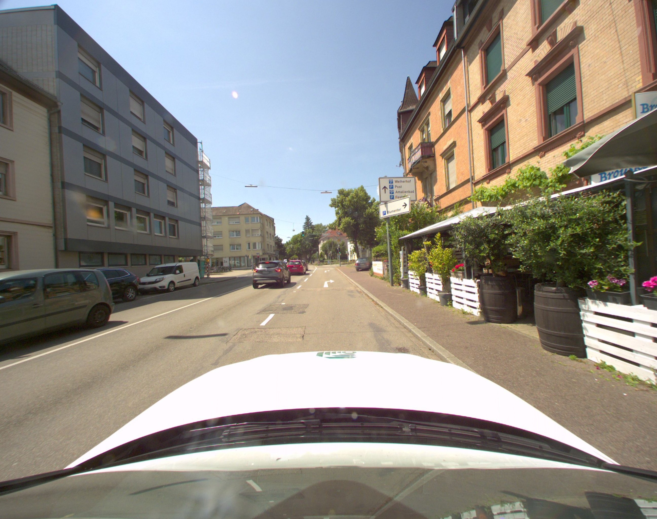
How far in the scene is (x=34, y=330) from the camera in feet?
16.6

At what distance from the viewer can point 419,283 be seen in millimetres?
9045

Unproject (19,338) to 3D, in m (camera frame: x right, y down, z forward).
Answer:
(-6.10, 1.55, 4.78)

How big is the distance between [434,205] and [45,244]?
65.9 feet

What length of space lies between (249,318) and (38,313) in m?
4.16

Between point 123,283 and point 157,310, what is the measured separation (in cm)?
169

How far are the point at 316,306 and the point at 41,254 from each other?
44.6 feet

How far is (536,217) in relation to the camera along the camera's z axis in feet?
11.4

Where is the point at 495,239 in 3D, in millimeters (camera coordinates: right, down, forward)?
(3138, -352, 4737)

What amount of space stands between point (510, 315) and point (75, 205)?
19011 millimetres

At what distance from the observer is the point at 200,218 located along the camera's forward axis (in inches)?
1027

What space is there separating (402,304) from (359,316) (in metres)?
1.83

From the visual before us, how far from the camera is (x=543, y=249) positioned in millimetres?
3327

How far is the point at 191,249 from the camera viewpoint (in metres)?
23.8

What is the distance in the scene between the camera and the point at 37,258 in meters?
11.3

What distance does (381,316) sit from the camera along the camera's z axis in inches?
255

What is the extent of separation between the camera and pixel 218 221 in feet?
177

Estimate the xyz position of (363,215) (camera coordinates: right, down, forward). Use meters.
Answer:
(4.49, -6.12, 36.18)

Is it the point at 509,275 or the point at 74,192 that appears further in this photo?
the point at 74,192

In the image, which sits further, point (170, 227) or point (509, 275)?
point (170, 227)

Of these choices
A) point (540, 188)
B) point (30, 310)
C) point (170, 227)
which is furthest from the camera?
point (170, 227)

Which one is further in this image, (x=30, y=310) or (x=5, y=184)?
(x=5, y=184)

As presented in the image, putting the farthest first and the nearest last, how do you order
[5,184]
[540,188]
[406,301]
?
[5,184], [406,301], [540,188]
